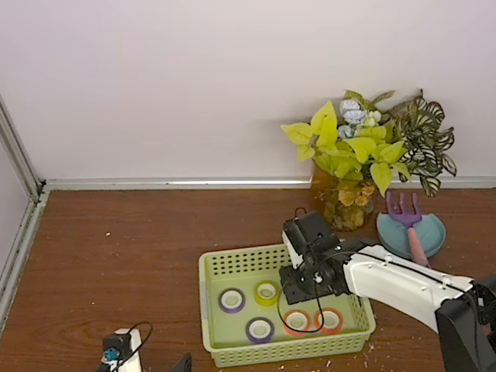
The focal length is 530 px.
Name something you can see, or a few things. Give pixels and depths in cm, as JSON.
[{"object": "amber vase with flowers", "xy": [354, 147], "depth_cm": 93.1}]
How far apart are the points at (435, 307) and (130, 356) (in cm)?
39.0
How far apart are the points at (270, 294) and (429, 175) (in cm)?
37.5
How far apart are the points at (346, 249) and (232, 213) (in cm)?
47.5
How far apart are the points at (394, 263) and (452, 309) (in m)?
0.130
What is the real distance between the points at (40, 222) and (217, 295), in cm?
45.8
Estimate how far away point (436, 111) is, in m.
0.971
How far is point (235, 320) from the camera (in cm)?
100.3
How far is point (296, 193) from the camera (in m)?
1.218
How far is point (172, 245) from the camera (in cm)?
112.9
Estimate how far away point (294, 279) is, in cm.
91.8
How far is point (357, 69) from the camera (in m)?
1.002
